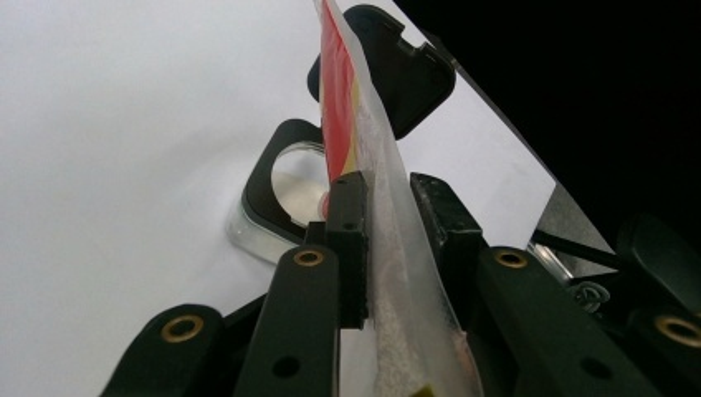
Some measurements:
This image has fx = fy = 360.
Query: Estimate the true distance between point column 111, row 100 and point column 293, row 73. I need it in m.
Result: 0.153 m
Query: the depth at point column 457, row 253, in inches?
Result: 3.1 in
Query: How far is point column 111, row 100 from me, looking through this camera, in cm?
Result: 26.3 cm
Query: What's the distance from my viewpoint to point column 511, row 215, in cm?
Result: 40.9 cm
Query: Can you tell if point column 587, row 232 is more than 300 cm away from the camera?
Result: no
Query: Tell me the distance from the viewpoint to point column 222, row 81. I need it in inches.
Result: 12.1 in
